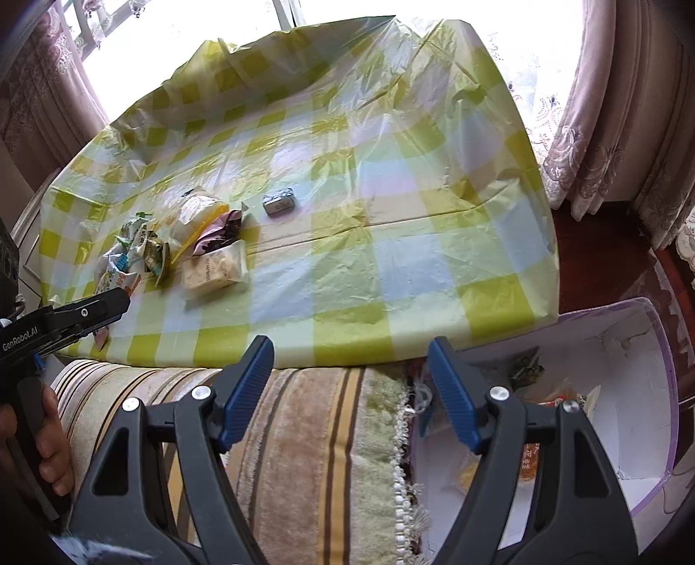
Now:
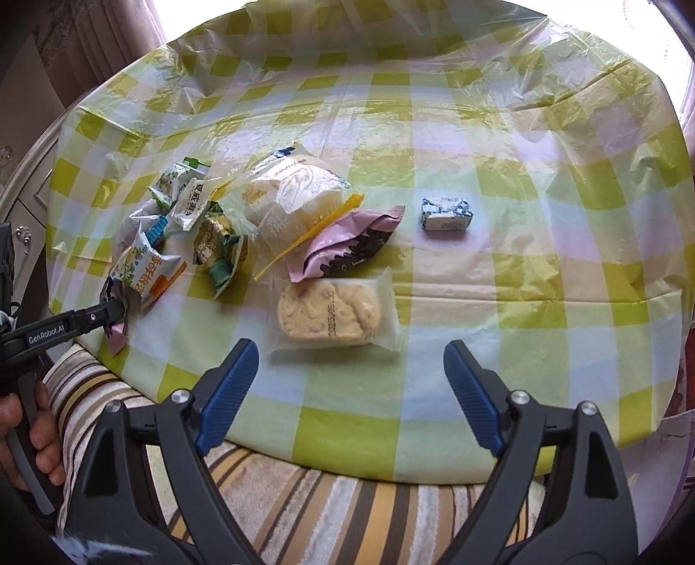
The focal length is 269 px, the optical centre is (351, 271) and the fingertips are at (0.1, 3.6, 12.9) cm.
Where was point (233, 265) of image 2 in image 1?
[162, 261]
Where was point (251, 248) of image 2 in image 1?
[172, 250]
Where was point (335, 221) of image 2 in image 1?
[212, 222]
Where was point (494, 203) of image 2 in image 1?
[319, 183]
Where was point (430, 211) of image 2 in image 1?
[266, 201]
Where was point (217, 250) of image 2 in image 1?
[155, 257]
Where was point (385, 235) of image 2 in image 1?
[237, 222]
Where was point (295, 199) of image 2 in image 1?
[188, 216]
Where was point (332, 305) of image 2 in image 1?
[208, 265]
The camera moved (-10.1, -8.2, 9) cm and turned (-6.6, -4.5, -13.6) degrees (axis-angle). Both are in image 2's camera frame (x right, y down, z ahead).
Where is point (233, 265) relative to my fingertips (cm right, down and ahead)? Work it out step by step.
Same point in image 1: (162, 261)
Lens distortion: too large to triangulate
Depth by eye ≈ 16.9 cm
Right of the camera ≈ -7.9 cm
Down from the camera ≈ -0.4 cm
From the fingertips = (right, down, depth) - fingertips = (-7.9, -0.4, 16.9) - (0.1, 3.6, 12.9) = (-8.0, -4.0, 4.0) cm
If I closed now, would that point be between the fingertips? no
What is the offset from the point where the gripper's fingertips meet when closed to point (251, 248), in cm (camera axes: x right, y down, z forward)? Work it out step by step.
Same point in image 1: (172, 250)
Lens distortion: too large to triangulate
Depth by eye ≈ 16.1 cm
Right of the camera ≈ -6.3 cm
Down from the camera ≈ -1.4 cm
From the fingertips = (right, down, depth) - fingertips = (-6.3, -1.4, 16.1) - (0.1, 3.6, 12.9) = (-6.4, -5.0, 3.2) cm
If I closed now, would that point be between the fingertips? no
